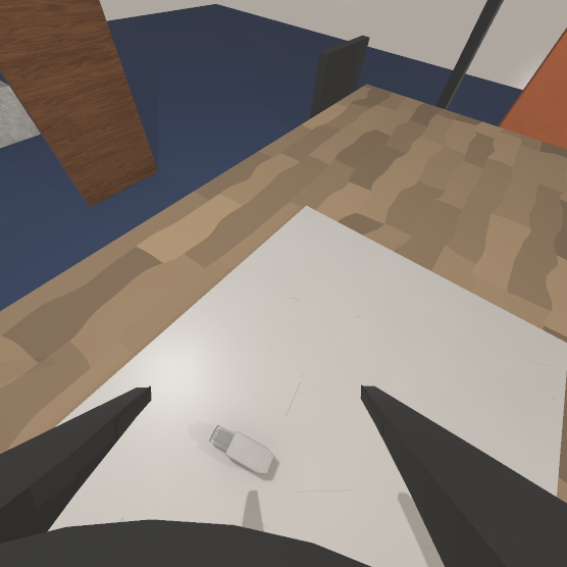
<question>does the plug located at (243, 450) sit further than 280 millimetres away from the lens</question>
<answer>No</answer>
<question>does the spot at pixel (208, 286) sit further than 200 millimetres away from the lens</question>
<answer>Yes</answer>
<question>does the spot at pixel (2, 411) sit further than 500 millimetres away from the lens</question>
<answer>No</answer>
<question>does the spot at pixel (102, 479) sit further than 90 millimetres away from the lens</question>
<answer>Yes</answer>
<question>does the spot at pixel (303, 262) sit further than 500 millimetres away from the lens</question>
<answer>No</answer>
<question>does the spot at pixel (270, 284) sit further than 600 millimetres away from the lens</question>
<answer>No</answer>
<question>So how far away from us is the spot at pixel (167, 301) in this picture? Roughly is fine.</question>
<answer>Roughly 267 millimetres</answer>
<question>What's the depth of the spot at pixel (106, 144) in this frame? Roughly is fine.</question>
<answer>Roughly 1311 millimetres</answer>
